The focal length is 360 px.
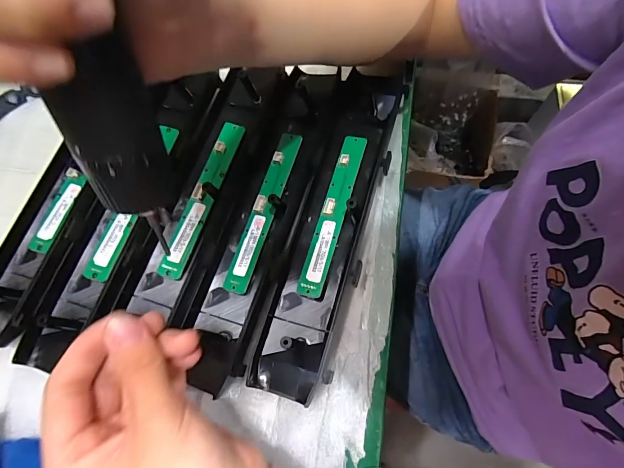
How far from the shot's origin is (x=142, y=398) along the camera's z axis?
0.17m

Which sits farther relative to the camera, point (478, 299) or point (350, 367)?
point (478, 299)

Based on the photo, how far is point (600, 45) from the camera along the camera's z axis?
0.20 metres

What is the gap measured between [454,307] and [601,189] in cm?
21.3

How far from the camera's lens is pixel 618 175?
19.0 centimetres

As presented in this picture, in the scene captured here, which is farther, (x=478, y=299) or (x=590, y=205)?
(x=478, y=299)

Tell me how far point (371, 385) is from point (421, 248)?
25.6cm

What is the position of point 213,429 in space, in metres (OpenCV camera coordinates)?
(-0.045, 0.091, 0.170)

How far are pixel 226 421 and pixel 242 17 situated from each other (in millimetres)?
244

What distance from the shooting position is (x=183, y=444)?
160mm

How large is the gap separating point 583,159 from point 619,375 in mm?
128

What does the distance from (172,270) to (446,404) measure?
34.0 centimetres

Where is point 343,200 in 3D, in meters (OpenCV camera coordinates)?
(0.026, -0.027, 0.286)

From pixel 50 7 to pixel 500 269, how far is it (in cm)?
33.4

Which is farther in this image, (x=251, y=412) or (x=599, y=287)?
(x=251, y=412)

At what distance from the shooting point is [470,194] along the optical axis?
49.5 cm

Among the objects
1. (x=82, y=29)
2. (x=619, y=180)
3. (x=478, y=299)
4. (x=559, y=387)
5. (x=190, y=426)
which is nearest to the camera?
(x=82, y=29)

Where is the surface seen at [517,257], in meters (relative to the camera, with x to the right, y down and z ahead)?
(0.170, 0.019, 0.286)

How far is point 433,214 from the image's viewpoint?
484 millimetres

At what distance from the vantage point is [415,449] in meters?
0.94

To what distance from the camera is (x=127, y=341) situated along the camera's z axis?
0.18 m

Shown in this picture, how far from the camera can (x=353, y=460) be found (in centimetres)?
24.3

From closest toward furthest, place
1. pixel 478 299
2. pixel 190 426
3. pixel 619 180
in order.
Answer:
pixel 190 426, pixel 619 180, pixel 478 299
